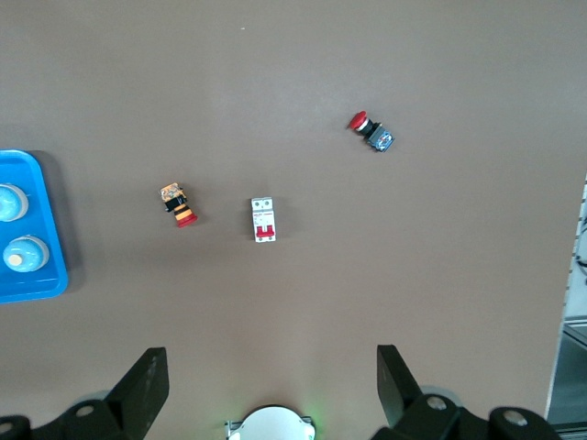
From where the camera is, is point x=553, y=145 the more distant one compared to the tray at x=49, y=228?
Yes
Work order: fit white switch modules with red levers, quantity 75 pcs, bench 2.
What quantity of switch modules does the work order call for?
75 pcs
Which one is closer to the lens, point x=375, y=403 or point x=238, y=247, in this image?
Point x=238, y=247
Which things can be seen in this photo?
In view are a blue tray holding rounded light-blue objects, small red-capped parts, a white block with a red switch, and black gripper fingers.
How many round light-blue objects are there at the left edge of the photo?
There are two round light-blue objects.
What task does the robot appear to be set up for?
It seems to be set up to pick up small parts from the tabletop, perhaps to sort them into a container.
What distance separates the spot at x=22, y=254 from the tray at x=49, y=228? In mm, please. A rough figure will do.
Approx. 61 millimetres
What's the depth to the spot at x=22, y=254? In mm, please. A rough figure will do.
Approx. 600 millimetres
